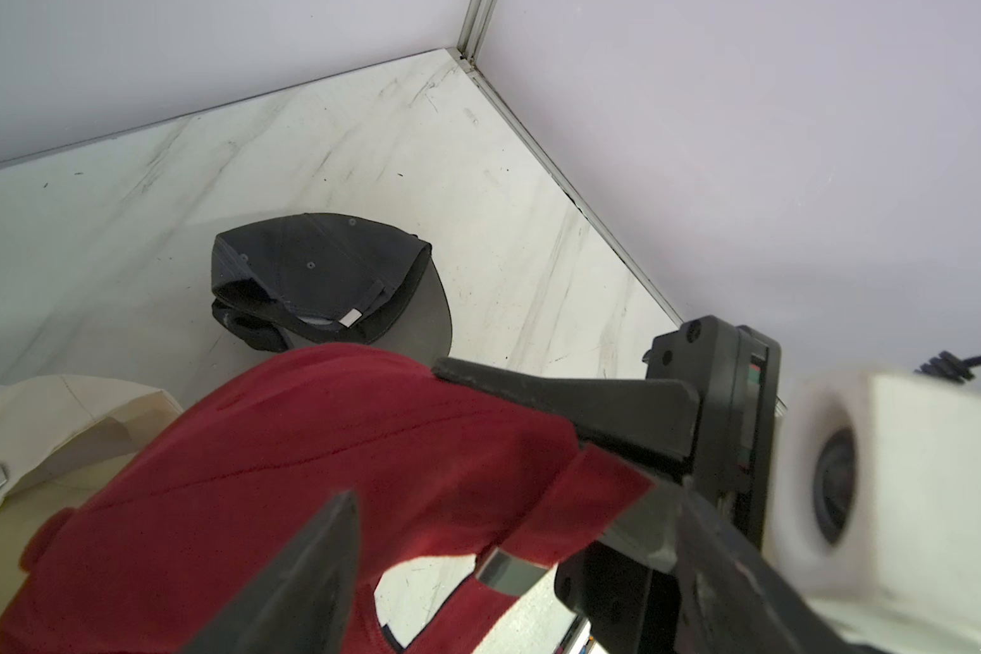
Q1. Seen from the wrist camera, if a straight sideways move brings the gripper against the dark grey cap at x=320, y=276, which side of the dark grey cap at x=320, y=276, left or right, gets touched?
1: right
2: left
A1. 1

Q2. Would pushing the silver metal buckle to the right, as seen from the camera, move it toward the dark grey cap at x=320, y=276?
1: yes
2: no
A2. 2

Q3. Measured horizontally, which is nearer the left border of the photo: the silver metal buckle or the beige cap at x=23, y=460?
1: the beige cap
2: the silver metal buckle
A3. 1

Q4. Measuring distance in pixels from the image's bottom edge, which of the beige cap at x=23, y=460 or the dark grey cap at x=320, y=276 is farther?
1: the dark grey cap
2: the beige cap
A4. 1

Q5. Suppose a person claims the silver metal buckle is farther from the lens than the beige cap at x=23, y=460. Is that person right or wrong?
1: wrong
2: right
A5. 1

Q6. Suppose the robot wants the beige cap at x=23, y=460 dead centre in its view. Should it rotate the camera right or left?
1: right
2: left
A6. 2

